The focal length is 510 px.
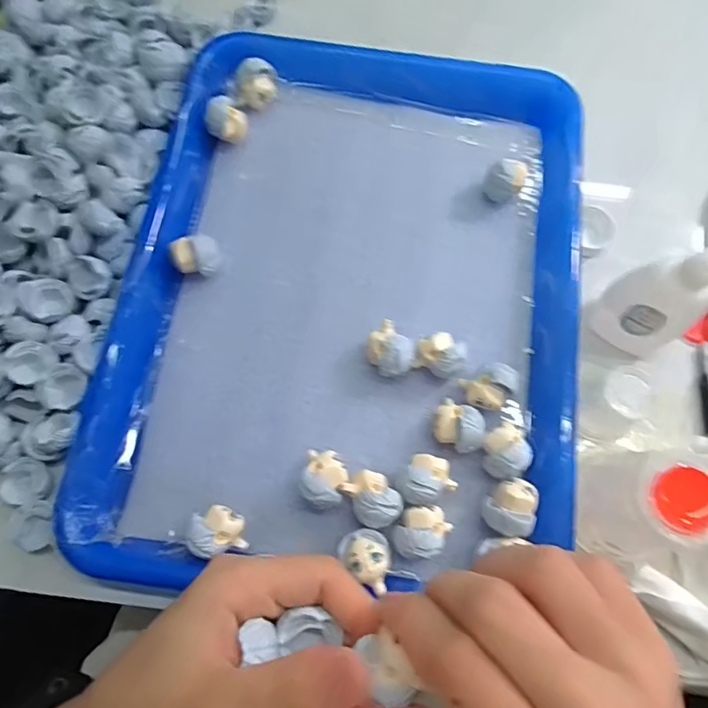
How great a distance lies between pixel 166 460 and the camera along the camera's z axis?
0.276 metres

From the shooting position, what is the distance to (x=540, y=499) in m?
0.255

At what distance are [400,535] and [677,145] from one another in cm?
31.8

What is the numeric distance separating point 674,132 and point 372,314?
0.252 metres

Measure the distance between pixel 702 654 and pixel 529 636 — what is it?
176mm

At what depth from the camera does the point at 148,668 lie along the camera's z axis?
6.68 inches

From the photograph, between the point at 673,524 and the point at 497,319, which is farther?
the point at 497,319

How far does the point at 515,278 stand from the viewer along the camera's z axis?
0.311 m

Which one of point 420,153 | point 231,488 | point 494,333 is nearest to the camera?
point 231,488

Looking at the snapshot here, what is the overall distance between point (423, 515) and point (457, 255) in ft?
0.518

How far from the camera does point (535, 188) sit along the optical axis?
0.326m

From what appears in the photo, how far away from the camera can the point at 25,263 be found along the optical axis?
295 mm

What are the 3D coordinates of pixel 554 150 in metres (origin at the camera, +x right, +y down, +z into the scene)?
(0.126, -0.128, 0.323)

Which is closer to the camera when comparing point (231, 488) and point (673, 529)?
point (673, 529)

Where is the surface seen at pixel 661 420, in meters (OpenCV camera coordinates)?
(0.170, 0.037, 0.283)

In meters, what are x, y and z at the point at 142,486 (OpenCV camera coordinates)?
(-0.112, 0.070, 0.273)

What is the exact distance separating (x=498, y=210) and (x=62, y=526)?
297 mm

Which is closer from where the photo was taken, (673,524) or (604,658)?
(604,658)

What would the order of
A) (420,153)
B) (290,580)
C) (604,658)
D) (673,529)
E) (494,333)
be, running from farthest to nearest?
(420,153) → (494,333) → (673,529) → (290,580) → (604,658)

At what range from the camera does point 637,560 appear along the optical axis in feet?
0.797

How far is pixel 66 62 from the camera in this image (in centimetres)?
32.8

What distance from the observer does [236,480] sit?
0.272 m

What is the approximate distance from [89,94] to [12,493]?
23.1cm
